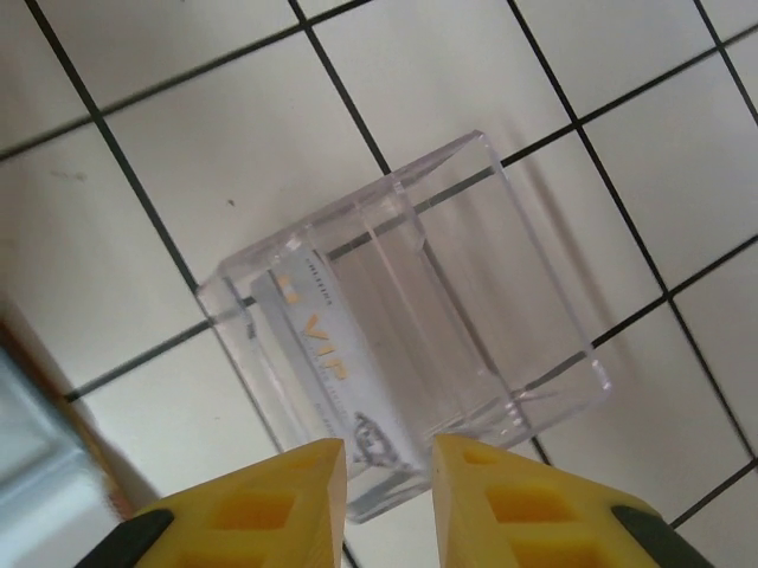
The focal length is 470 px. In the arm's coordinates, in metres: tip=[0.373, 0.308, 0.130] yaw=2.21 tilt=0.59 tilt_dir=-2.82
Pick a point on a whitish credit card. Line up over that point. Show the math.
Whitish credit card: at (314, 343)
Going straight down, the gripper lands at: (336, 397)
Gap right in the image ≈ -0.009 m
Gap up in the image ≈ 0.022 m
Image right, in the arm's axes = (cos(yaw), sin(yaw)) = (cos(2.21), sin(2.21)) = (-0.597, 0.803)
Image up, in the arm's axes = (-sin(yaw), cos(yaw)) = (-0.803, -0.597)
Move = gap right × image right + gap up × image up = -0.009 × (-0.597, 0.803) + 0.022 × (-0.803, -0.597) = (-0.012, -0.020) m
Goal = tip + move = (0.373, 0.308) + (-0.012, -0.020) = (0.361, 0.288) m
Distance to move = √((-0.012)² + (-0.020)²) = 0.023 m
Lined up before moving (within 0.02 m)? 0.023 ≥ 0.02, so no
